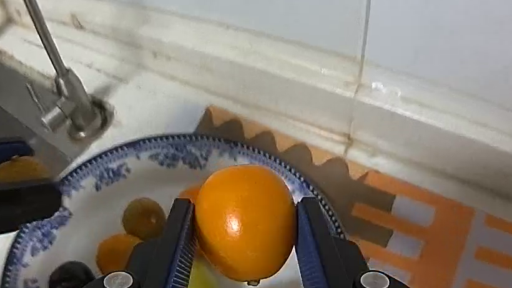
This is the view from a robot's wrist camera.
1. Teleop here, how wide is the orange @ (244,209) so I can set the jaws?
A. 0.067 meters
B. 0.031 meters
B. 0.031 meters
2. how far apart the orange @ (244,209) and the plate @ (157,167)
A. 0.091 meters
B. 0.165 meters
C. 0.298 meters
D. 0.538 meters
B. 0.165 meters
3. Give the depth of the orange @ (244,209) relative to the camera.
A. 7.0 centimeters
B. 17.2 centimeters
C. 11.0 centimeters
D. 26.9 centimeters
C. 11.0 centimeters
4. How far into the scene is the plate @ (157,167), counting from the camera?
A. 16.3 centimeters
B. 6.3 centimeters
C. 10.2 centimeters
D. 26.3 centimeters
D. 26.3 centimeters
